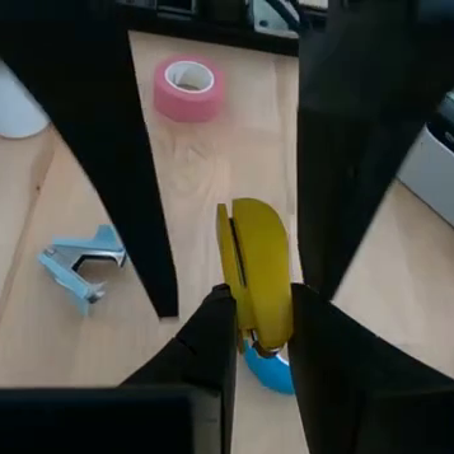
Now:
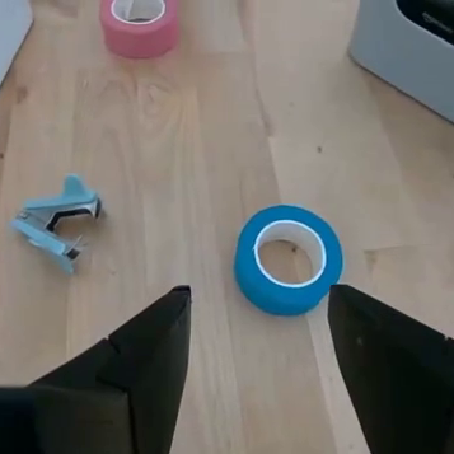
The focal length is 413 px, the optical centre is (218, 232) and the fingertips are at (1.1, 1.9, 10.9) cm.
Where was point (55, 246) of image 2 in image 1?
[78, 288]
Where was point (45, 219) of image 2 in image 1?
[71, 258]
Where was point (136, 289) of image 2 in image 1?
[146, 340]
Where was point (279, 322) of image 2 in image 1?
[278, 398]
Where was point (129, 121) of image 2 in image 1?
[164, 177]
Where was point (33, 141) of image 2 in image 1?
[71, 181]
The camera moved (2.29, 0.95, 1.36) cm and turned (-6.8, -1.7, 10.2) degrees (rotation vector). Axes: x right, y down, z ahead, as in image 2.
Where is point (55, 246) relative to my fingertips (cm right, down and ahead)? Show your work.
In image 1: (78, 288)
Lens distortion: small
Corrected for the turn = (78, 288) rotated by (6.8, 1.7, -10.2) degrees = (101, 261)
Shift in x = 101 - 55 = 46 px
Pixels from centre = 101 - 218 = -117 px
Depth = (focal length · move right - pixels from centre · move ahead) / shift = (413 · 2.29 - (-117) · 1.36) / 46 = (945.77 - (-159.12)) / 46 = 1104.89 / 46 = 24.0 cm
Right of the camera = (x - centre x) · depth / focal length = (55 - 218) · 24.0 / 413 = -9.5 cm
Down from the camera = (y - centre y) · depth / focal length = (246 - 232) · 24.0 / 413 = 0.8 cm
Offset = (right, down, depth) - fingertips = (-9.5, 0.8, 24.0) - (1.1, 1.9, 10.9) = (-10.6, -1.1, 13.1) cm
Between the fingers? no
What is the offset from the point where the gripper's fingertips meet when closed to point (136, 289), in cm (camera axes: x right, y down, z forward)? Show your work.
In image 1: (146, 340)
Lens distortion: small
Corrected for the turn = (146, 340) rotated by (6.8, 1.7, -10.2) degrees = (176, 298)
Shift in x = 176 - 136 = 40 px
Pixels from centre = 176 - 218 = -42 px
Depth = (focal length · move right - pixels from centre · move ahead) / shift = (413 · 2.29 - (-42) · 1.36) / 40 = (945.77 - (-57.12)) / 40 = 1002.89 / 40 = 25.1 cm
Right of the camera = (x - centre x) · depth / focal length = (136 - 218) · 25.1 / 413 = -5.0 cm
Down from the camera = (y - centre y) · depth / focal length = (289 - 232) · 25.1 / 413 = 3.5 cm
Offset = (right, down, depth) - fingertips = (-5.0, 3.5, 25.1) - (1.1, 1.9, 10.9) = (-6.1, 1.6, 14.2) cm
Between the fingers? no
